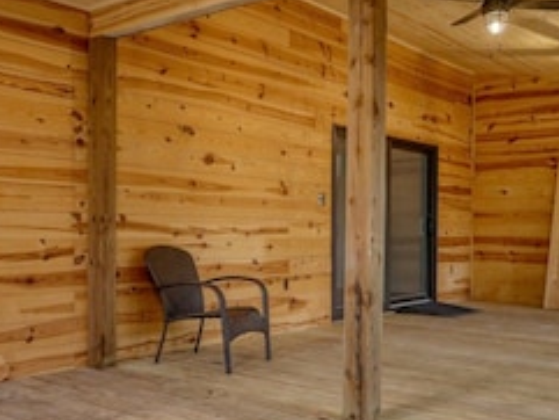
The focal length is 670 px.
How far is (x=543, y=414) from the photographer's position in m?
3.36

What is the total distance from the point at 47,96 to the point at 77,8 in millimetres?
640

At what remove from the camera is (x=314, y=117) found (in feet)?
20.3

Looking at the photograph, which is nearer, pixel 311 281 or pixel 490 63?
pixel 311 281

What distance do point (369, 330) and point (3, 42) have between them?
2.76 meters

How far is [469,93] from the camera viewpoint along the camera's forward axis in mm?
8479

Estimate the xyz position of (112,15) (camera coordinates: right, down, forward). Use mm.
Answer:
(-1085, -1244, 4343)

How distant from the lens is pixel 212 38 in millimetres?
5287

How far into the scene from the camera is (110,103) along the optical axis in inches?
175

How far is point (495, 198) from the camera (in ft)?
27.5

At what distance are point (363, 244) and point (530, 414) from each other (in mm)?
1210

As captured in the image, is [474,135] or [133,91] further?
[474,135]

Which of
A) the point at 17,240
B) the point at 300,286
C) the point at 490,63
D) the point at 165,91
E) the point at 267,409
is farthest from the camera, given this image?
the point at 490,63

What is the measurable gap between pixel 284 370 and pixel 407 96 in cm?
396

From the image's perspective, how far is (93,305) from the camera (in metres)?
4.39

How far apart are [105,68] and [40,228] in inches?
45.3

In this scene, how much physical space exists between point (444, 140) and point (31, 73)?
5.13 m

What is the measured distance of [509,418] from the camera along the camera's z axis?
327 centimetres

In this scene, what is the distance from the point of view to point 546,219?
26.2 ft

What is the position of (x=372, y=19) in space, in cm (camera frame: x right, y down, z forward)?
(43, -89, 325)

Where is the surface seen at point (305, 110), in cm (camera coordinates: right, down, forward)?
(21, -88, 610)

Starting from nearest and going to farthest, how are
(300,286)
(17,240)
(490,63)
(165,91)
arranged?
(17,240) < (165,91) < (300,286) < (490,63)
